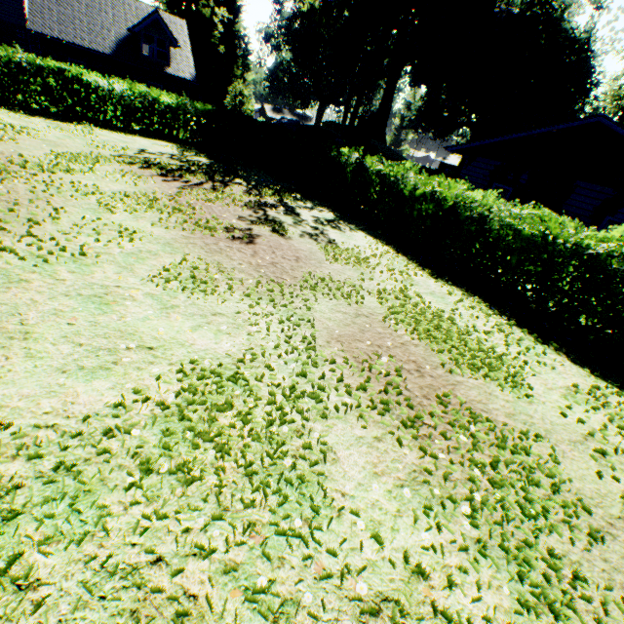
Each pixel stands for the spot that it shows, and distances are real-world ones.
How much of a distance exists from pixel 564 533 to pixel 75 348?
5.51 metres

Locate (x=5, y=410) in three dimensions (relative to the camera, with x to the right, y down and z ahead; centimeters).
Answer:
(-278, 90, 283)

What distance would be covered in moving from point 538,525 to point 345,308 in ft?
13.0

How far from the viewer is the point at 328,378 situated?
408 centimetres

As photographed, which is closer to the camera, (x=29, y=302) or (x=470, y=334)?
(x=29, y=302)

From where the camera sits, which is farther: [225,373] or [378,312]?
[378,312]

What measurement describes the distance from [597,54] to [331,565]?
59461 millimetres

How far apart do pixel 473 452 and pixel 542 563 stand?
3.39 feet

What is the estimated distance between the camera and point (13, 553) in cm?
206

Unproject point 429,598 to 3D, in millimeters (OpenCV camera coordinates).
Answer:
(861, 2096, 2285)

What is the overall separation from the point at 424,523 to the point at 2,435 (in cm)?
371

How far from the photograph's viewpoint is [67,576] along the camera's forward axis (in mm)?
2035

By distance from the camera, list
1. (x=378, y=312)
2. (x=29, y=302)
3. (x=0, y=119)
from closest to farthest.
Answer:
(x=29, y=302) → (x=378, y=312) → (x=0, y=119)

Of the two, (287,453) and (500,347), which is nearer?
(287,453)

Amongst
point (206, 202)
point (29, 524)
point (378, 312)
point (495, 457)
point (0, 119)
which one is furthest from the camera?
point (0, 119)

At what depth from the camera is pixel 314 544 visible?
2.46 m

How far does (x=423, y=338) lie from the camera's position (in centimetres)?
559

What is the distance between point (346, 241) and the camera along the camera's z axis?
384 inches

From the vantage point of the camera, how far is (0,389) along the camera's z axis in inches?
118

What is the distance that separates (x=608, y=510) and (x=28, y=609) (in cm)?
517

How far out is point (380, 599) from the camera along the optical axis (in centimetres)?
224

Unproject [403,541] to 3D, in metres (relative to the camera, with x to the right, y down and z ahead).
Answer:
(0.76, 1.91, 2.60)

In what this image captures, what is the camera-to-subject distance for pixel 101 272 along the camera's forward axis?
5.12 m
